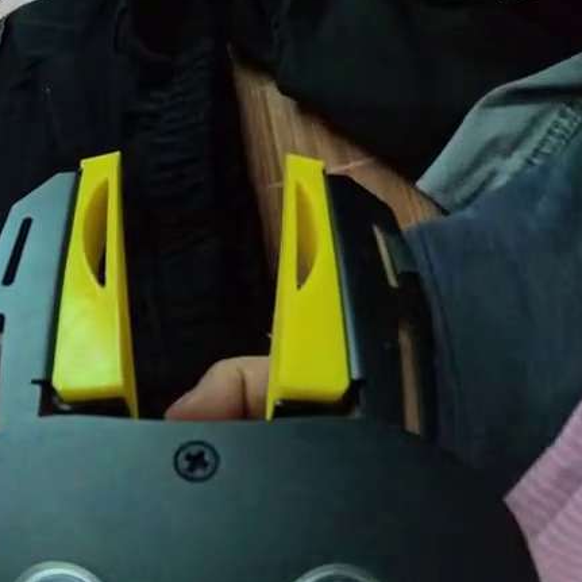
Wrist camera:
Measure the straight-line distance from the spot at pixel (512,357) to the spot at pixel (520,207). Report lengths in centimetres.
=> 6.6
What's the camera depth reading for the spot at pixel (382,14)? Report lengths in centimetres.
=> 19.7
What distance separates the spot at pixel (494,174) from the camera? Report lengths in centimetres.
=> 16.9
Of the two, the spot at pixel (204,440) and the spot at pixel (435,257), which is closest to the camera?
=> spot at pixel (204,440)
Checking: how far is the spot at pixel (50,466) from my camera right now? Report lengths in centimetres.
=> 4.7
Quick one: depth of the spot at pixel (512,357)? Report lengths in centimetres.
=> 16.3
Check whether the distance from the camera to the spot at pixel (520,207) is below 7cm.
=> No
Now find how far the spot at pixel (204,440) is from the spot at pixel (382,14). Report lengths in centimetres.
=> 25.0
